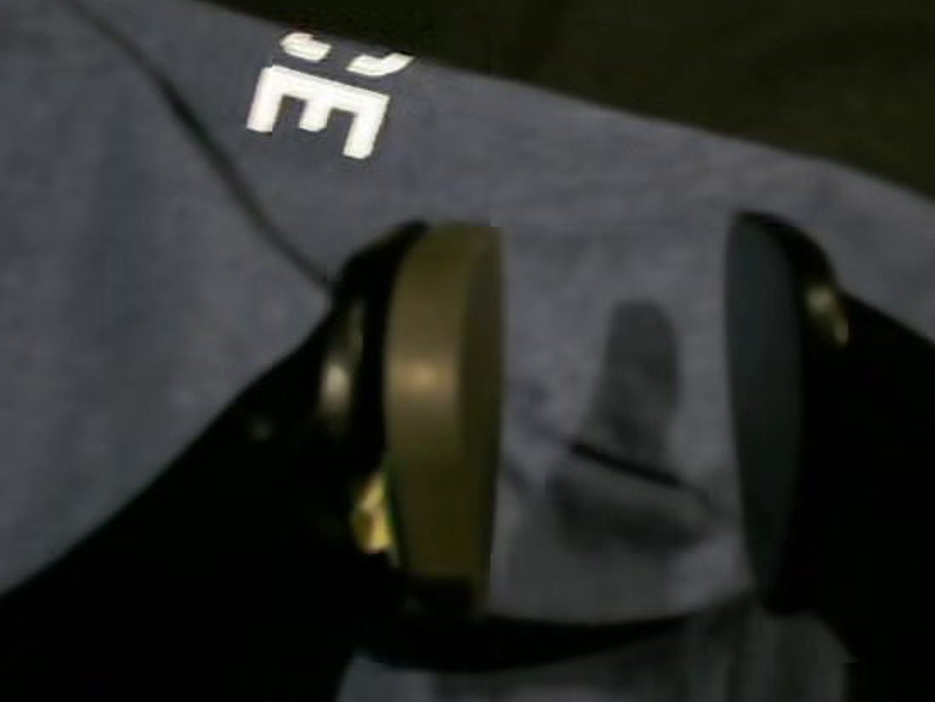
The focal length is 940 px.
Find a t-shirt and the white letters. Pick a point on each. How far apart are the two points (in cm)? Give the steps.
T-shirt: at (24, 276), depth ≈ 25.7 cm
White letters: at (322, 101), depth ≈ 26.5 cm
Offset in the image plane ≈ 9.4 cm
Depth offset = 26.5 − 25.7 = 0.8 cm
Total distance = √(offset in the image plane² + depth offset²) = √(9.4² + 0.8²) = 9.4 cm
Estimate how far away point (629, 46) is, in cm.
27.4
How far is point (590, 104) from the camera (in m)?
0.270
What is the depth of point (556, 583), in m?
0.234
